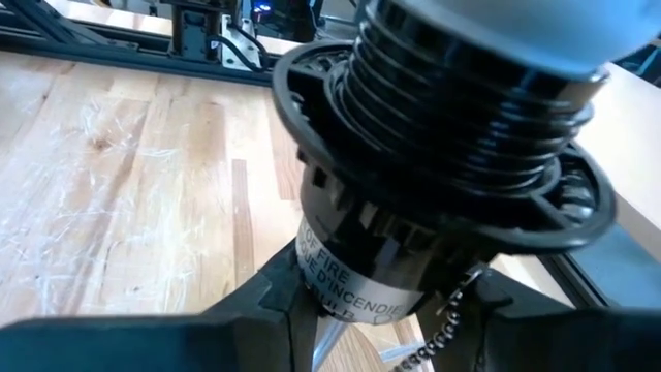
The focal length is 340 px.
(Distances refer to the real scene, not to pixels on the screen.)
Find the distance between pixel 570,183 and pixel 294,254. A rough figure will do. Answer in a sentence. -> The direct distance between pixel 570,183 and pixel 294,254 works out to 6 cm.
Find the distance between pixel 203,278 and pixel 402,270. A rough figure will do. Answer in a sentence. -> The direct distance between pixel 203,278 and pixel 402,270 works out to 20 cm.
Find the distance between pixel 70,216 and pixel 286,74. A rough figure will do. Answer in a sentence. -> The direct distance between pixel 70,216 and pixel 286,74 works out to 25 cm.
